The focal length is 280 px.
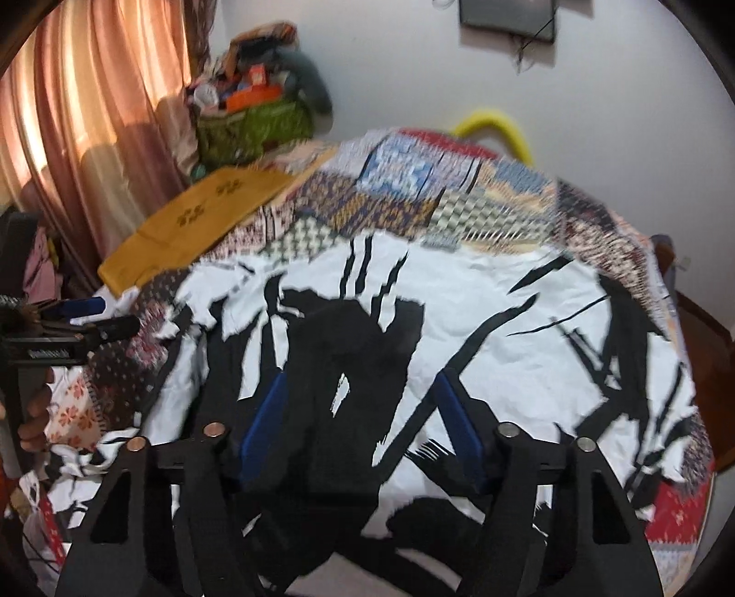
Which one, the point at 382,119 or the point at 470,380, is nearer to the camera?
the point at 470,380

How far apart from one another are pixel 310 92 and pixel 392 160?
43.10 inches

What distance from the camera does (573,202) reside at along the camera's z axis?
0.423 meters

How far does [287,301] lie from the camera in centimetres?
28.3

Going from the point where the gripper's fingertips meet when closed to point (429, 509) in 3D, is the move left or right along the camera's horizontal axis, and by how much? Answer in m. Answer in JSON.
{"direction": "right", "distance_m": 0.038}

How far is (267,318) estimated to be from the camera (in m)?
0.266

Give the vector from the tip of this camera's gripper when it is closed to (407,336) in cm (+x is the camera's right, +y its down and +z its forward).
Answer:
(3.5, -1.2, 8.6)

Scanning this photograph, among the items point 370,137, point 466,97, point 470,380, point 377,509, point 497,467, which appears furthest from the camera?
point 466,97

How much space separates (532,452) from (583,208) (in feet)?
1.895

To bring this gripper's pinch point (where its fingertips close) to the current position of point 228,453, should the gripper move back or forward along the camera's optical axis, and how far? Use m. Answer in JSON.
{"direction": "back", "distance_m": 0.060}

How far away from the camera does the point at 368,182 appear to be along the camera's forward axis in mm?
521

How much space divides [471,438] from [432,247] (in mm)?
266

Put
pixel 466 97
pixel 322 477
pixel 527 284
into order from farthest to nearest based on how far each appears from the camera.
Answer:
pixel 466 97 → pixel 527 284 → pixel 322 477

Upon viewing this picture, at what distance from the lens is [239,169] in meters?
0.738

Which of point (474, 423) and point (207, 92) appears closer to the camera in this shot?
point (474, 423)

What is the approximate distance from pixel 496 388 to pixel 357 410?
3.90 inches

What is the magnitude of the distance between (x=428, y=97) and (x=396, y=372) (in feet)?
4.425

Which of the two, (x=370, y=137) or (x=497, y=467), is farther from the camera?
(x=370, y=137)

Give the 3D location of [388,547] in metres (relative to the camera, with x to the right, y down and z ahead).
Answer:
(0.015, 0.125, 0.106)

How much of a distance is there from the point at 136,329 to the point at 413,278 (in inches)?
9.73

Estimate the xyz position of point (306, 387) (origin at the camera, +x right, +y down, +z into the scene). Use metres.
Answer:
(-0.040, 0.062, 0.205)

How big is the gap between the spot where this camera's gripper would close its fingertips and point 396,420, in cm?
7.1

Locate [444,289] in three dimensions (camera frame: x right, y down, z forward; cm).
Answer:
(7.6, -1.4, 24.7)

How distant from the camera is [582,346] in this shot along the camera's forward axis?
18.8 centimetres

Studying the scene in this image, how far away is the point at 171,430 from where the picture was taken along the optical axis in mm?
154

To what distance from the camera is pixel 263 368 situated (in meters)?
0.224

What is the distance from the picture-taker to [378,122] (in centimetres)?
125.9
